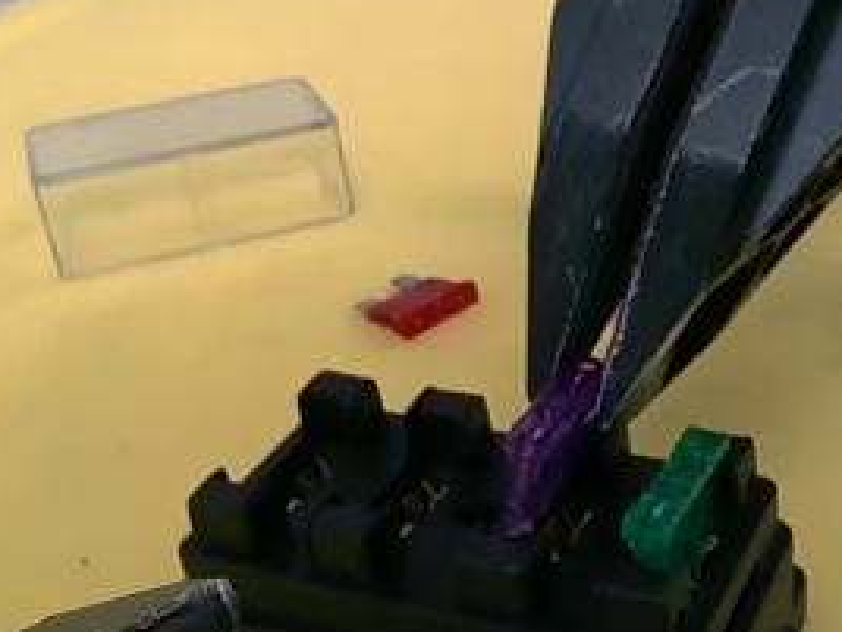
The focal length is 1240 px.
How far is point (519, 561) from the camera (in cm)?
12.4
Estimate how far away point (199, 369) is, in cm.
23.4
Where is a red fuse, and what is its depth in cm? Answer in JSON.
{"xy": [422, 306], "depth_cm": 23.7}
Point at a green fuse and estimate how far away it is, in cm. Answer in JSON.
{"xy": [673, 520], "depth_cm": 12.3}
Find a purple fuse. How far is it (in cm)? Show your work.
Pixel: (548, 441)
Endpoints: (503, 515), (590, 362)
Span in the image = √((590 − 503)² + (515 − 362)²) = 176 px
Real span ≈ 1.9 cm
Distance = focal length × real span / span in the image = 1240 × 1.9 / 176 = 13.4 cm
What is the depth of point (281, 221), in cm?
28.3
